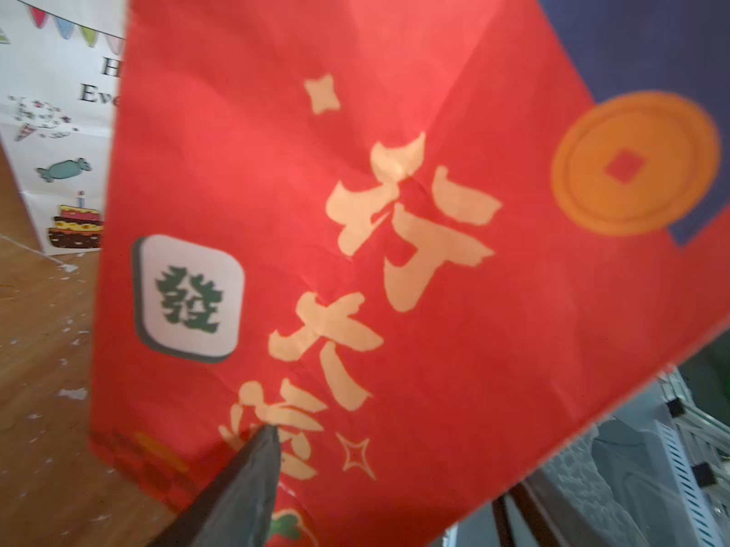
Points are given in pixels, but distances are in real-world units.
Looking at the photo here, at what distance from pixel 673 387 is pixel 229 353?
0.820 meters

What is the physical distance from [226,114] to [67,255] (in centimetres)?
41.1

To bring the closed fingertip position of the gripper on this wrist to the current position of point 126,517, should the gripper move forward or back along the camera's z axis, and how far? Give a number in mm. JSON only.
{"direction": "forward", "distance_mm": 143}

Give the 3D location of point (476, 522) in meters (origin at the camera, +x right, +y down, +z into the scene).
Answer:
(0.113, 0.236, 0.311)

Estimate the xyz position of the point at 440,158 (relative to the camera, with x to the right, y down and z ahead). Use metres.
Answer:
(0.015, -0.022, 0.060)

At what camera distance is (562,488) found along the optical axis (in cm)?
36.6

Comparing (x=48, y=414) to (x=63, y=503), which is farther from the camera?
(x=48, y=414)

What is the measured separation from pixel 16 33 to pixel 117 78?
58mm

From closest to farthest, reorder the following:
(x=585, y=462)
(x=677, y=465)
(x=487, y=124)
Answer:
(x=487, y=124), (x=585, y=462), (x=677, y=465)

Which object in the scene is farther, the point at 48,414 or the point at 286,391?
the point at 48,414

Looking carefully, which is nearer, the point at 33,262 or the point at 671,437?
the point at 33,262

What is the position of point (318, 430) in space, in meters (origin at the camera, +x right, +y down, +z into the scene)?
(-0.013, 0.043, 0.091)

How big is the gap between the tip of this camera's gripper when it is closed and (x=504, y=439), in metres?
0.038

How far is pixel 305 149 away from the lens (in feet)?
0.206

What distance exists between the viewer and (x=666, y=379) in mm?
577

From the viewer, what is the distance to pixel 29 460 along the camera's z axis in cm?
24.2

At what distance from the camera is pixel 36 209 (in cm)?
31.5

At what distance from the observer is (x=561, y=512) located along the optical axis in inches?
2.43

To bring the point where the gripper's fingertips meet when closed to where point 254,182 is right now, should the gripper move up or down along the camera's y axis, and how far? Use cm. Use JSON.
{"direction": "up", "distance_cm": 6.6}

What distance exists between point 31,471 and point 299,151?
328 mm

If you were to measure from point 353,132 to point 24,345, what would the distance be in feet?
1.247

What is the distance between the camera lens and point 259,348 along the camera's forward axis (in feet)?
0.286

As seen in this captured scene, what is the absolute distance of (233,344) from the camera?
88 mm

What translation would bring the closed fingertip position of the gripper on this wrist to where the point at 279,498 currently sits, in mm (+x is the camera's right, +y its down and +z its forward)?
(-32, 20, 6)

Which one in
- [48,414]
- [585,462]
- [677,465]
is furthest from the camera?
[677,465]

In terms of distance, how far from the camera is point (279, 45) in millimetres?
55
